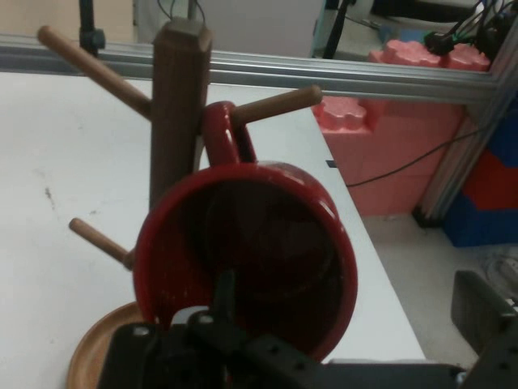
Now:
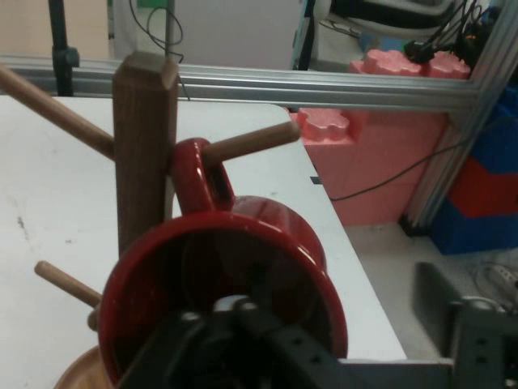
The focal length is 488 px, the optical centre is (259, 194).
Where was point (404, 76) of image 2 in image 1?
[423, 67]
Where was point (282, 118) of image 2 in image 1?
hidden
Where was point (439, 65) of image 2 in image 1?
[458, 57]
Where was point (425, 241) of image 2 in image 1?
[438, 233]
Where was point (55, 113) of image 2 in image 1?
[101, 75]
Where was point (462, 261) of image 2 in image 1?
[475, 254]
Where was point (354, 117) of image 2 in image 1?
[371, 107]
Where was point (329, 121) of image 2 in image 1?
[346, 111]
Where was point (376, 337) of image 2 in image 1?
[385, 313]
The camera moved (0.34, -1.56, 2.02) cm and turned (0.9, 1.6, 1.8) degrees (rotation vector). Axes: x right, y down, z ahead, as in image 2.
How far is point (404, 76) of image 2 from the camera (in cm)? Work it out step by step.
Match in image 1: (423, 67)
Lens distortion: small
Without the rotation = (423, 67) rotated by (-0.9, -1.6, -1.8) degrees = (403, 71)
Shift in y = 71 − 76 = -5 px, too small to triangulate
Depth ≈ 111.7 cm
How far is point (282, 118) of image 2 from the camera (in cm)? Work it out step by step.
Match in image 1: hidden, so can't triangulate
Depth ≈ 79.9 cm
